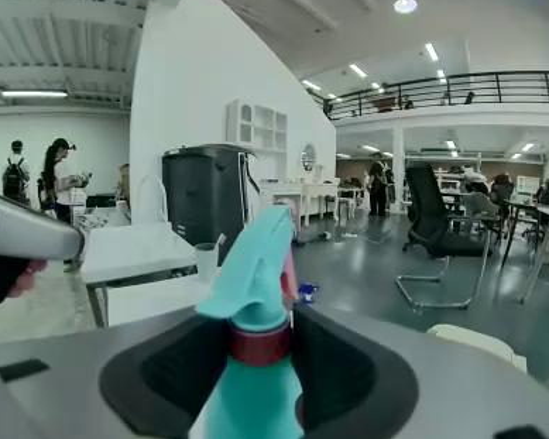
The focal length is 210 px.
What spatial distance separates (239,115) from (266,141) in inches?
22.86

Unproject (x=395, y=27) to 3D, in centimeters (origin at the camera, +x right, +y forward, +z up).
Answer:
(332.4, 399.4, 503.8)

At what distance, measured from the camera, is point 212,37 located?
7.140 feet

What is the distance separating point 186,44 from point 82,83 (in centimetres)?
249.6

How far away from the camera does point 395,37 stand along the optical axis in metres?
4.138

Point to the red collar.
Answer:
(258, 346)

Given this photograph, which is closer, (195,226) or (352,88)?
(195,226)

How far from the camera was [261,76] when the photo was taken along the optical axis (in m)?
2.872

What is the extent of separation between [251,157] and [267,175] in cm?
147.8

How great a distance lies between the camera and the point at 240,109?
8.380 feet

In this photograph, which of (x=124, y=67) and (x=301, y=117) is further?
(x=301, y=117)

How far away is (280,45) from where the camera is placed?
5.426 metres

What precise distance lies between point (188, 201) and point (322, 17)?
647.2 cm

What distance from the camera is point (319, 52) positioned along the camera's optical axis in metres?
5.442

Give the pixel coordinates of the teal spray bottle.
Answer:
(247, 421)

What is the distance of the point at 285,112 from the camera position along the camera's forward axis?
3.280 metres

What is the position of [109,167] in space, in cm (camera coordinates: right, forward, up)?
(-341.8, 364.2, 104.0)

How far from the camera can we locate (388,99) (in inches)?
196.96

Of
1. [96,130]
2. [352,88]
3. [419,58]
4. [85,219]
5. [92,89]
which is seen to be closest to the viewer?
[85,219]
